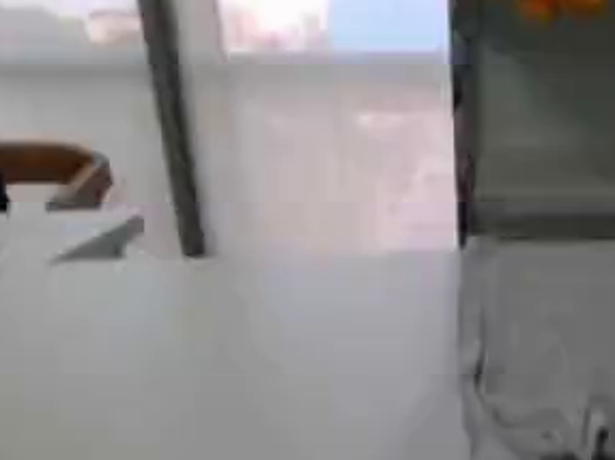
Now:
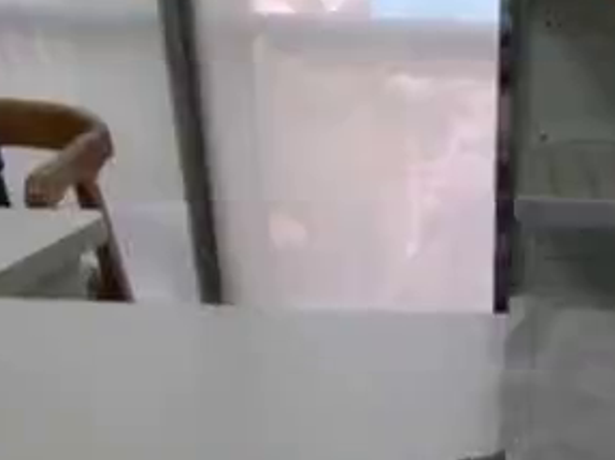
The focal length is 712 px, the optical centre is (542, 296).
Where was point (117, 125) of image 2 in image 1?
[107, 161]
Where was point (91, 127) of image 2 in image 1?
[92, 161]
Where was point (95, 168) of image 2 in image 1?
[99, 196]
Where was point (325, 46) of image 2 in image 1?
[297, 79]
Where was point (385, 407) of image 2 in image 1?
[381, 299]
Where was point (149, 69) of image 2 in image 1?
[136, 109]
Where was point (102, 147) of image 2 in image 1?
[104, 177]
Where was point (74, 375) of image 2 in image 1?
[158, 295]
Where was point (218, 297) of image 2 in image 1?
hidden
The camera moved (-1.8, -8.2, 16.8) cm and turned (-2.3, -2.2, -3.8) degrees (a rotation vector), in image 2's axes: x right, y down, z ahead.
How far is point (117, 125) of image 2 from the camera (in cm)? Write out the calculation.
Match in image 1: (107, 161)
Lens distortion: small
Without the rotation = (107, 161) rotated by (2.3, 2.2, 3.8) degrees = (151, 107)
Disparity in x = 151 − 117 = 34 px
Pixels from centre = 151 − 542 = -391 px
Depth = (focal length × move right − pixels from centre × move ahead) / disparity = (712 × (-1.8) − (-391) × 16.8) / 34 = (-1281.6 − (-6568.8)) / 34 = 5287.2 / 34 = 155.5 cm
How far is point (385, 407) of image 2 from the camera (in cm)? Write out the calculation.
Match in image 1: (381, 299)
Lens distortion: small
Without the rotation = (381, 299) rotated by (2.3, 2.2, 3.8) degrees = (410, 261)
Disparity in y = 261 − 407 = -146 px
Pixels from centre = 261 − 296 = -35 px
Depth = (focal length × move down − pixels from centre × move ahead) / disparity = (712 × (-8.2) − (-35) × 16.8) / (-146) = (-5838.4 − (-588)) / (-146) = -5250.4 / (-146) = 36.0 cm
